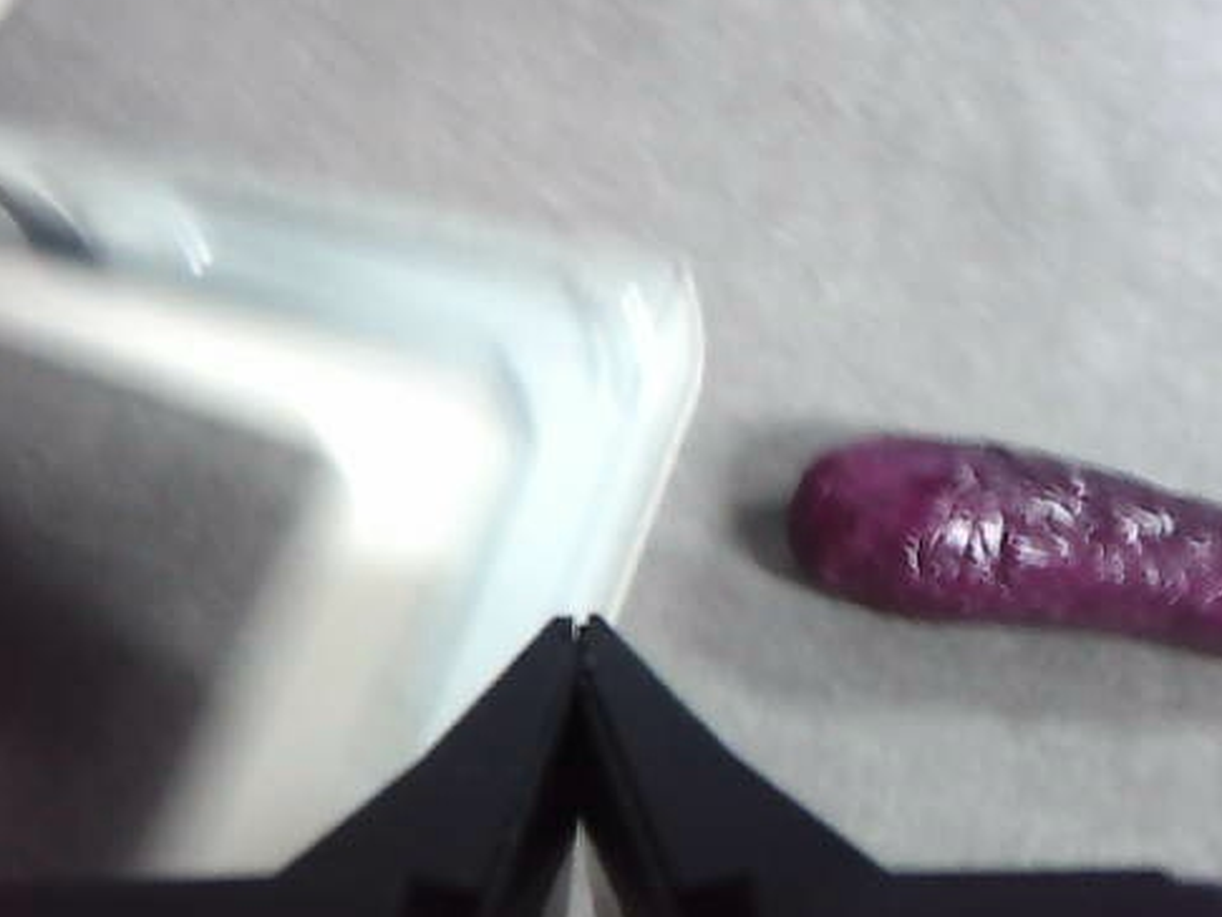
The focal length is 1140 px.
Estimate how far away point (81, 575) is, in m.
0.230
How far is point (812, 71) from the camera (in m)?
0.312
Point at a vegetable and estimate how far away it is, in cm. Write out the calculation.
Pixel: (905, 525)
Endpoints: (1071, 625), (1093, 468)
Span in the image = √((1093 − 1071)² + (625 − 468)²) = 159 px
Actual span ≈ 3.4 cm
Depth = focal length × actual span / span in the image = 1140 × 3.4 / 159 = 24.4 cm
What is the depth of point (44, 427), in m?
0.238
